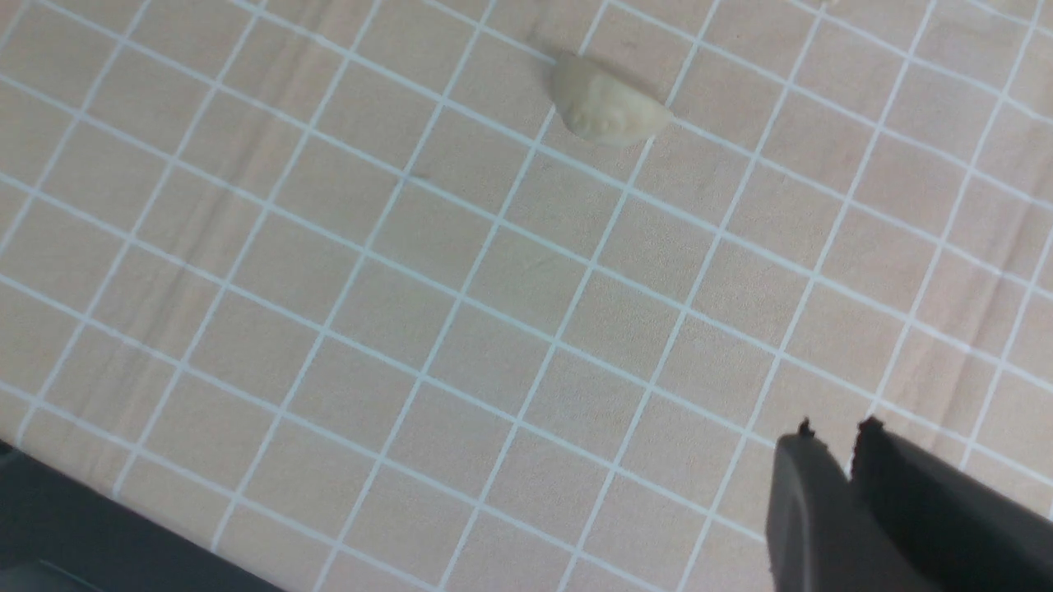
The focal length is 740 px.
- From where this photo was taken, how far away is the small cream-beige toy dumpling at (x=612, y=116) (centimetres)? Number only.
= 34.4
- How wide is the small cream-beige toy dumpling at (x=612, y=116) where the fingers would close on it (centimetres)? Number only.
= 3.1
- How long is the small cream-beige toy dumpling at (x=612, y=116) from one end to the other (centimetres)? Number only.
= 5.4
